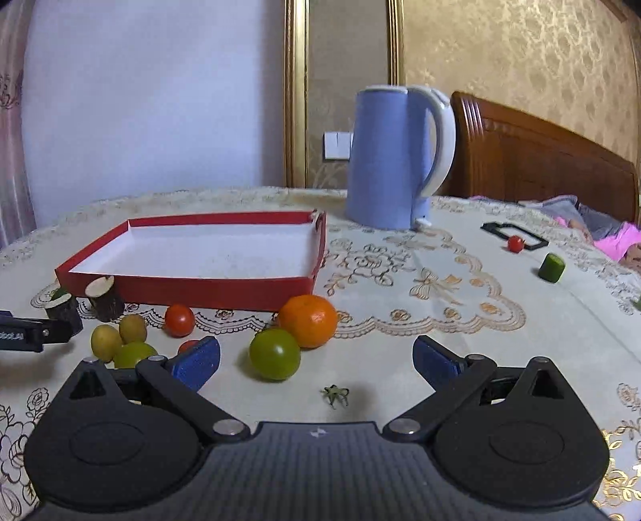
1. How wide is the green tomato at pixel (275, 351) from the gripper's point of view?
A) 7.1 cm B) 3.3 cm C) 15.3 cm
B
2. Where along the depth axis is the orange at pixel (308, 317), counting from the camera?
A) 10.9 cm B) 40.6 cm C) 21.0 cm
C
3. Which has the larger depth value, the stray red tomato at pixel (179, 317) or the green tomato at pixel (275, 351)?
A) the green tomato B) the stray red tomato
B
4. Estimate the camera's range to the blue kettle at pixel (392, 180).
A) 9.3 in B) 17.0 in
B
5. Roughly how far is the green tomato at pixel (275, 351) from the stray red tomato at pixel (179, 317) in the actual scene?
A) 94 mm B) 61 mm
A
